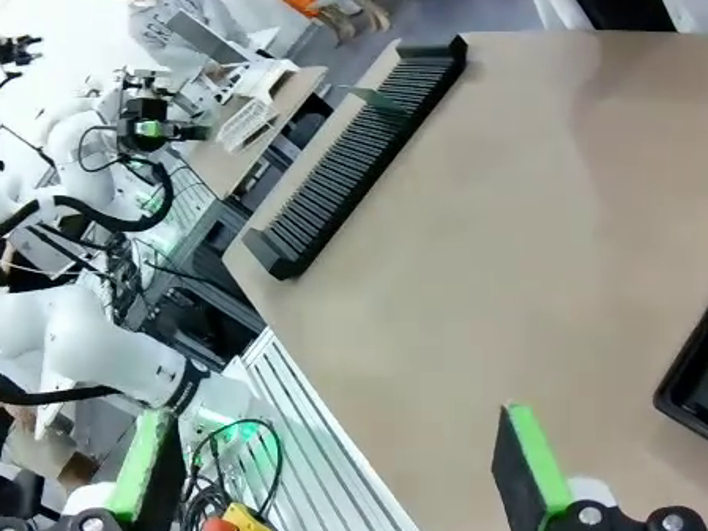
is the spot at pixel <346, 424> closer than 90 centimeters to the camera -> Yes.
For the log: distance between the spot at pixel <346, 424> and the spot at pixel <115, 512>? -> Roughly 52.0 centimeters in a straight line.
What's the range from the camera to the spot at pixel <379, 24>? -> Somewhere near 404.2 centimeters.
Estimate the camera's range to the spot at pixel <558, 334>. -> I'd estimate 47.3 centimeters.
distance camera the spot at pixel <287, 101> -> I'd say 200.5 centimeters.
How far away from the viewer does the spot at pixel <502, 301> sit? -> Somewhere near 54.6 centimeters.
